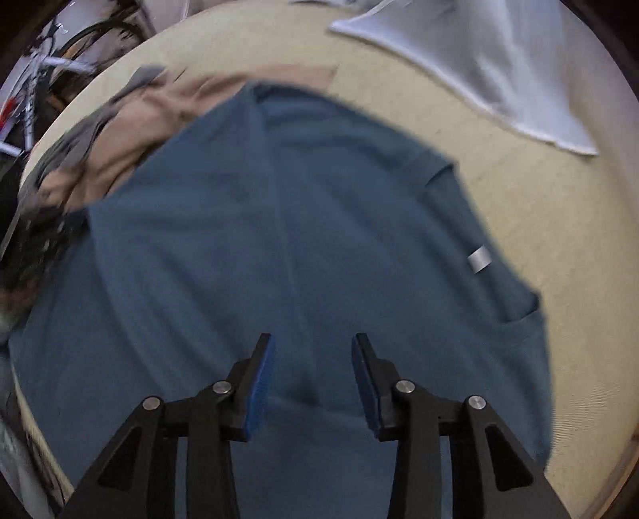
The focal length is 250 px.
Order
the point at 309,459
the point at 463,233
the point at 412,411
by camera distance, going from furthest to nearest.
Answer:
the point at 463,233 → the point at 309,459 → the point at 412,411

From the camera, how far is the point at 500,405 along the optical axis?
133mm

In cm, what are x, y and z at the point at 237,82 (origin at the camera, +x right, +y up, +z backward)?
(-8.7, 21.7, -20.0)

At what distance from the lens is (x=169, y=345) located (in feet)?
0.498

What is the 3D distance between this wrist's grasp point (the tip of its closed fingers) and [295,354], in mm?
27

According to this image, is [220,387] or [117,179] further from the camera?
[117,179]

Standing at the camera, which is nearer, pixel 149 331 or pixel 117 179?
pixel 149 331

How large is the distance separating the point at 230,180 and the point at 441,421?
7.67 inches

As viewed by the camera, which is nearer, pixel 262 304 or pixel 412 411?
pixel 412 411

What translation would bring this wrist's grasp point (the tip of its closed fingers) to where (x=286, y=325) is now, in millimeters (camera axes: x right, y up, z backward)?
(-19, 6, -23)

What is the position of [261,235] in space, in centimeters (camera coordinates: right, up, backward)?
(-3.6, 2.8, -16.4)

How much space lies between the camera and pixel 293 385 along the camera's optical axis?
145 millimetres

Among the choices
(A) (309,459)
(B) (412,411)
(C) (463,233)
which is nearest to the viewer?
(B) (412,411)

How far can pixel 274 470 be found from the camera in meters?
0.134

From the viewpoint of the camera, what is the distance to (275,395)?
0.144 m

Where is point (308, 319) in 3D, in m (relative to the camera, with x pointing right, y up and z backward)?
(-0.004, -0.026, -0.153)

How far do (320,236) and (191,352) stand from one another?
0.394 feet

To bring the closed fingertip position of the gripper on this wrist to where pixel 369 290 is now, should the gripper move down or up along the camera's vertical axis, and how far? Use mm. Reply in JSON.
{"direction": "up", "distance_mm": 28}

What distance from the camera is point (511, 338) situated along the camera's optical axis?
14.3cm

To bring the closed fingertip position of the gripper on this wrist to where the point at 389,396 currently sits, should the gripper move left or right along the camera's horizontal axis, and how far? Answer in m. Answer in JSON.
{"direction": "right", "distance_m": 0.024}

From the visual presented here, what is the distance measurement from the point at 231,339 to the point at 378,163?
0.166 m

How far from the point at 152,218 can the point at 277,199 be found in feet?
0.349

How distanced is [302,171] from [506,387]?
23.3cm

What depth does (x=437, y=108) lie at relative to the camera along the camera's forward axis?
19.2cm

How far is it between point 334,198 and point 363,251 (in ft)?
0.144

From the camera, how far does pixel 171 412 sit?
60 mm

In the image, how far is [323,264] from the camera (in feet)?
0.521
